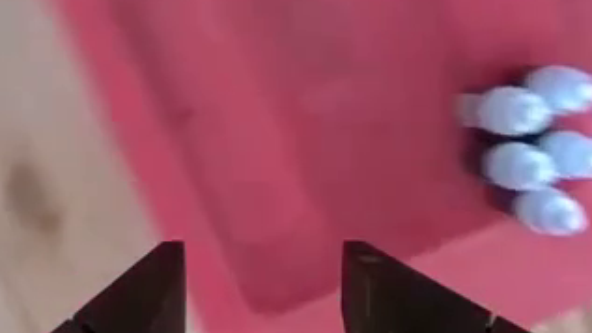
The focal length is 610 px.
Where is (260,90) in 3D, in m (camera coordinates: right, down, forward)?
(-0.016, -0.032, 0.255)

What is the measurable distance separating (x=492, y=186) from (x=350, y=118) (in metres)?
0.068

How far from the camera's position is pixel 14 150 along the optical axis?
0.244m

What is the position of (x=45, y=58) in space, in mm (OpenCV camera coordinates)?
(-105, -45, 241)

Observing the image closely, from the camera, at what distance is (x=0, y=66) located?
9.41 inches

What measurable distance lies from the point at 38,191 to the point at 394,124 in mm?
155

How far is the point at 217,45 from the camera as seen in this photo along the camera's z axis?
0.819 ft

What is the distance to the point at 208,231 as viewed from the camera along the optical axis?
26.0cm

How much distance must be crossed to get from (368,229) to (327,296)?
1.35 inches

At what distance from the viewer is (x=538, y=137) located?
0.792 ft

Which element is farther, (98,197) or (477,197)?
(477,197)

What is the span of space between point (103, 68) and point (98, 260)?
83 millimetres

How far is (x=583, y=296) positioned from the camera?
0.687 feet

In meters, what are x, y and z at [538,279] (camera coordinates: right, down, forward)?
(0.082, 0.039, 0.222)

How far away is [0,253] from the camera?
249 millimetres

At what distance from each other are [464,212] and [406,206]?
0.025m

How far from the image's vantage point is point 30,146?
24.5 centimetres

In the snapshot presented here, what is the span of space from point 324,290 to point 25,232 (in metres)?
0.132

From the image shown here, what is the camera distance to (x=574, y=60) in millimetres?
266
